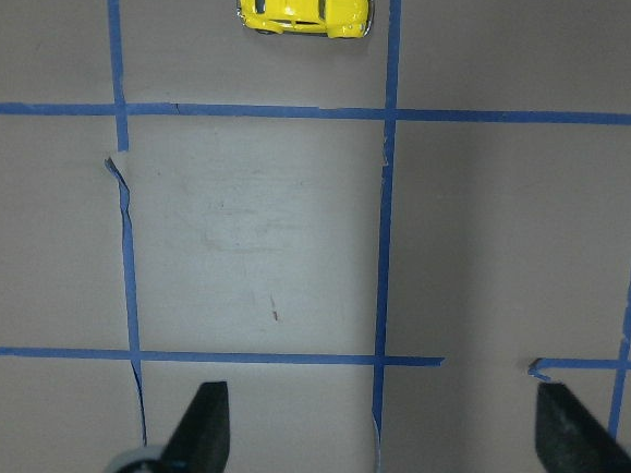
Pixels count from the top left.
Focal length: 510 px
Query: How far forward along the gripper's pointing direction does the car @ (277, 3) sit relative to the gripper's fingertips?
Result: I'd say 27.0 cm.
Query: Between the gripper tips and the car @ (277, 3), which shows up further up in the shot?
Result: The car @ (277, 3) is further up in the shot.
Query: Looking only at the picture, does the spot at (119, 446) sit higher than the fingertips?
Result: No.
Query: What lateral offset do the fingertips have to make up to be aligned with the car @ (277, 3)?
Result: Around 6.5 cm left.
